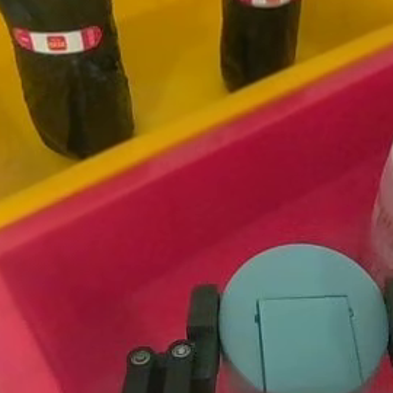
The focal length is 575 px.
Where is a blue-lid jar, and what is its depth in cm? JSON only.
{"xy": [300, 315], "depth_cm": 15.5}
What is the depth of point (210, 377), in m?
0.139
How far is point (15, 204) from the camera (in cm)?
19.8
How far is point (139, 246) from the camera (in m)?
0.231
